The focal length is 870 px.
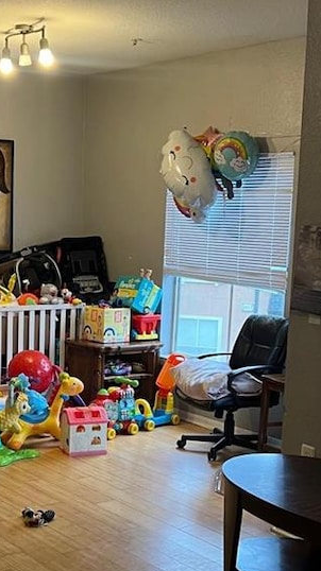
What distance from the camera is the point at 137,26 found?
5433 millimetres

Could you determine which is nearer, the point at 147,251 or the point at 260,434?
the point at 260,434

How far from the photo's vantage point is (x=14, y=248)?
7338 millimetres

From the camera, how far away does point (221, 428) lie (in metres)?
6.29

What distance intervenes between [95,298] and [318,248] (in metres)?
3.16

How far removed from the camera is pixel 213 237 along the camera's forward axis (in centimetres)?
644

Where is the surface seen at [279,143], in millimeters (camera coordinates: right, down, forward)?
(772, -926, 5900)

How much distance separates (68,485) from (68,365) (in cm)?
188

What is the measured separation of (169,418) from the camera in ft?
21.4

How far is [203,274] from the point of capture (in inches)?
257

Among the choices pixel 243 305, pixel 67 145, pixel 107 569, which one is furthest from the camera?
pixel 67 145

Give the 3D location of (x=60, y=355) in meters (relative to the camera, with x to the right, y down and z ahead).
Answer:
(-0.78, 0.54, 6.67)

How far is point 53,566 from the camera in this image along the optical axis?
12.0 feet

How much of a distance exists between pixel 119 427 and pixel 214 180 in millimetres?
1847

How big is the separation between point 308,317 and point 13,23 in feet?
8.69

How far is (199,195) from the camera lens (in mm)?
6035

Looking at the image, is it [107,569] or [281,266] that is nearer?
[107,569]

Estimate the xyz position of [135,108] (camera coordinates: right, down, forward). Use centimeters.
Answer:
(-21, -141, 712)

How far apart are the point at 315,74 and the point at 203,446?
2.71 meters

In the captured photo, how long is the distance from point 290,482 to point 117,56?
13.3 ft

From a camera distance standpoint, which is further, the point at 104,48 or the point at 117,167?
the point at 117,167

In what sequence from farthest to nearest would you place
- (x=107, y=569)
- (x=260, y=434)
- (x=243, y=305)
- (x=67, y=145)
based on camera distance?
(x=67, y=145)
(x=243, y=305)
(x=260, y=434)
(x=107, y=569)

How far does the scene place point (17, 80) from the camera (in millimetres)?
7251
